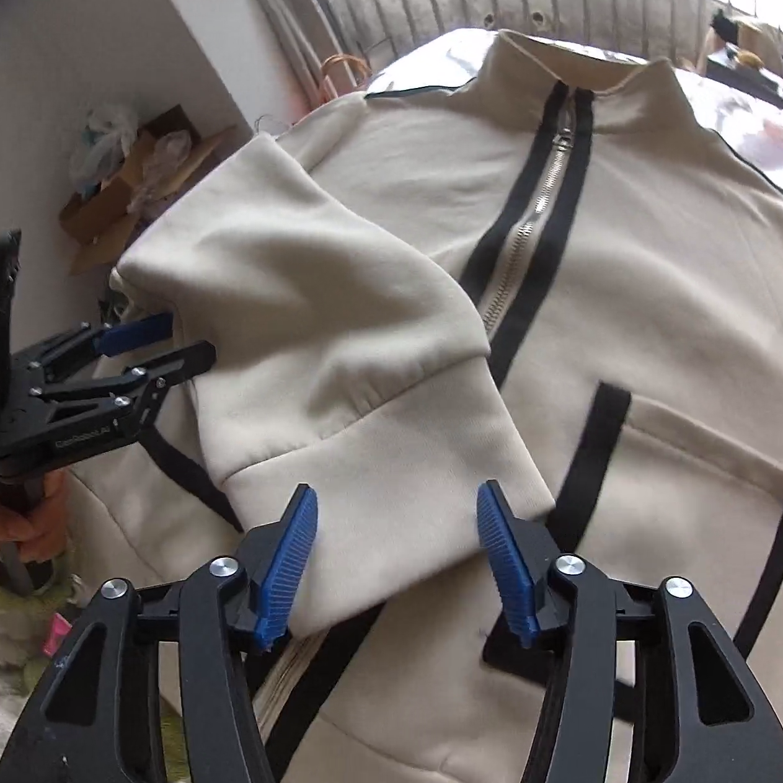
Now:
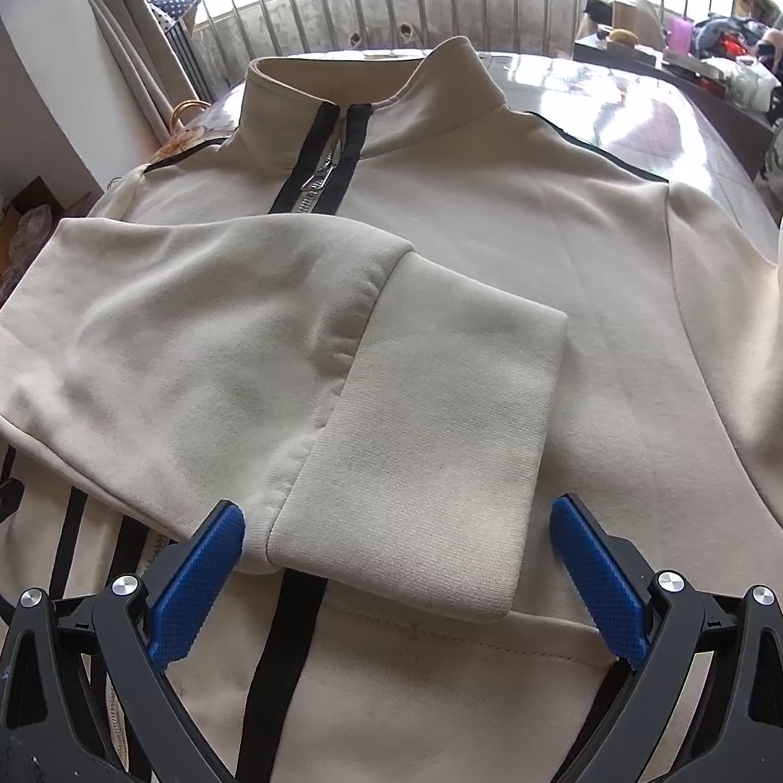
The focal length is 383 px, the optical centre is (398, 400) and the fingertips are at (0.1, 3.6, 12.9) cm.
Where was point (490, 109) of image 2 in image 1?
[686, 121]
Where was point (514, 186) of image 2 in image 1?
[705, 181]
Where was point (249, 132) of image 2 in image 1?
[495, 86]
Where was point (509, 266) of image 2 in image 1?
[712, 235]
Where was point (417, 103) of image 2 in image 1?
[632, 101]
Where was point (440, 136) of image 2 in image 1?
[652, 131]
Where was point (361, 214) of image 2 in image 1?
[607, 174]
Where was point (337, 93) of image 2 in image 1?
[565, 74]
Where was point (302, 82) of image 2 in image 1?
[538, 58]
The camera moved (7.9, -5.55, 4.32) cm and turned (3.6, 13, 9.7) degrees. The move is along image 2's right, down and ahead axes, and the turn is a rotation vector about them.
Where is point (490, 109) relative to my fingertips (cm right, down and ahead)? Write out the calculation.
Same point in image 1: (686, 121)
Lens distortion: too large to triangulate
Depth by eye ≈ 16.9 cm
Right of the camera ≈ 5.4 cm
Down from the camera ≈ -16.9 cm
Offset = (right, down, depth) - fingertips = (5.4, -16.9, 16.9) - (0.1, 3.6, 12.9) = (5.3, -20.5, 4.0) cm
Is that point where the fingertips would close? no
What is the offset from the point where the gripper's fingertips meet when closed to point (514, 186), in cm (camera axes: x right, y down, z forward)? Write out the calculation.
Same point in image 1: (705, 181)
Lens distortion: too large to triangulate
Depth by eye ≈ 16.3 cm
Right of the camera ≈ 5.8 cm
Down from the camera ≈ -10.7 cm
Offset = (right, down, depth) - fingertips = (5.8, -10.7, 16.3) - (0.1, 3.6, 12.9) = (5.7, -14.3, 3.4) cm
Is that point where the fingertips would close? no
